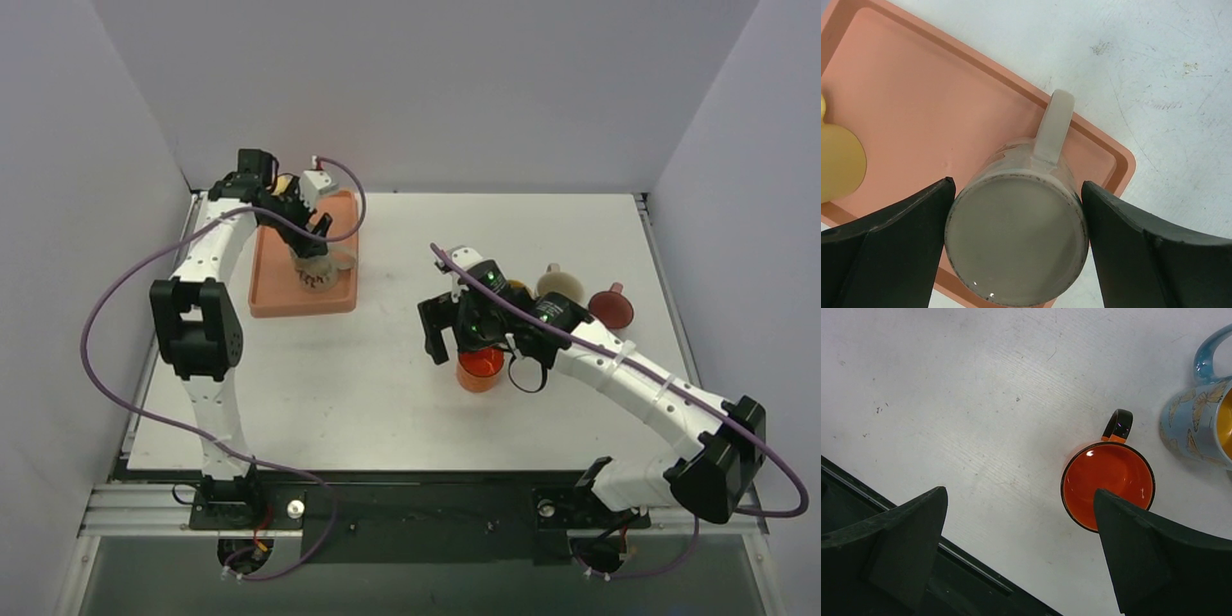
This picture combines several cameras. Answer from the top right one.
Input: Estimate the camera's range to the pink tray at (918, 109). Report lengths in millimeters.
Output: 263mm.
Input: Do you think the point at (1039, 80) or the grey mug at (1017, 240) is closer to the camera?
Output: The grey mug at (1017, 240).
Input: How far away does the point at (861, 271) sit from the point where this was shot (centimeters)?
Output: 6.8cm.
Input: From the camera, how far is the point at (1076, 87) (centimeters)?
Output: 27.0cm.
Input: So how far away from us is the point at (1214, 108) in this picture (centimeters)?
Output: 26.6cm.
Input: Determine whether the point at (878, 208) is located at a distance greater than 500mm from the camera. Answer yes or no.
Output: No.
